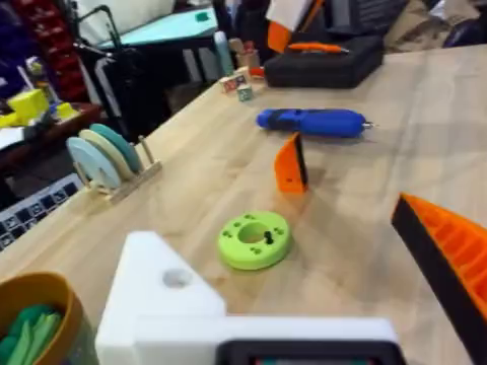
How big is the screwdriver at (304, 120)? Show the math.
Real size ≈ 21.3 cm
Opposite edges: (257, 118), (373, 125)
Size in the image = √((373 - 257)² + (125 - 118)²) = 116 px
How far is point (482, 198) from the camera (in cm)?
42.1
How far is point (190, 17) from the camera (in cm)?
246.3
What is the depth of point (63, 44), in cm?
388.7
